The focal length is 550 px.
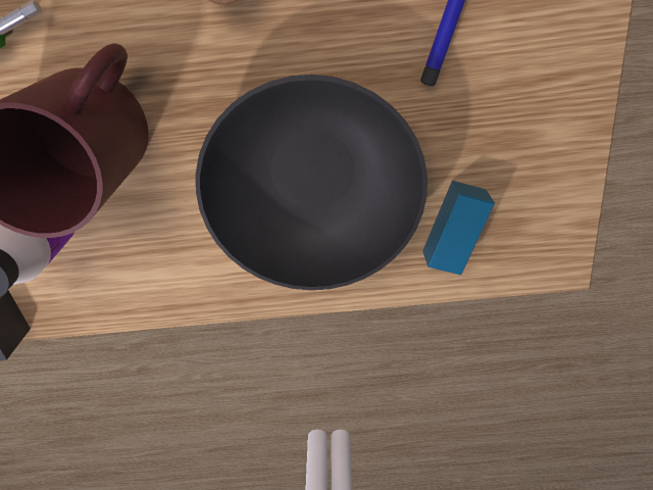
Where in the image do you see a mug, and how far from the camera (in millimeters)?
(55, 158), 392 millimeters

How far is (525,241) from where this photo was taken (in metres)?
0.432

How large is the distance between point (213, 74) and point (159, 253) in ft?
0.494

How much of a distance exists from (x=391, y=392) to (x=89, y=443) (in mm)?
942

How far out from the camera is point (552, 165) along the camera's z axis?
40.2 centimetres

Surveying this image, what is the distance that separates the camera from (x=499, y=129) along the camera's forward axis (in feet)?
1.275

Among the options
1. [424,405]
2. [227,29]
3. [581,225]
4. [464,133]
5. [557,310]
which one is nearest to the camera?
[227,29]

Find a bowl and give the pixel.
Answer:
(311, 182)

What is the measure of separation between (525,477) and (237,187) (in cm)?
174.0

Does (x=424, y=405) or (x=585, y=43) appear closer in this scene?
(x=585, y=43)

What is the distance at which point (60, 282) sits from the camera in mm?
448

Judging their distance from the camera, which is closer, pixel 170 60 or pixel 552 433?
pixel 170 60

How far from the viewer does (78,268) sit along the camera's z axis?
1.449 feet

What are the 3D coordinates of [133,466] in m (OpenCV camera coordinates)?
(-0.614, 0.701, 1.730)

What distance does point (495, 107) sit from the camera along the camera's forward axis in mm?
381

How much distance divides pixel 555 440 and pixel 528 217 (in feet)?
4.977

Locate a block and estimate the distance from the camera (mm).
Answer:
[457, 228], 396 mm

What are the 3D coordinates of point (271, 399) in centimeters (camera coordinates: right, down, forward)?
(-16.0, 45.3, 159.9)

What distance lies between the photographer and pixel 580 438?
5.529 feet

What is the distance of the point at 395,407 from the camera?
1.618 meters
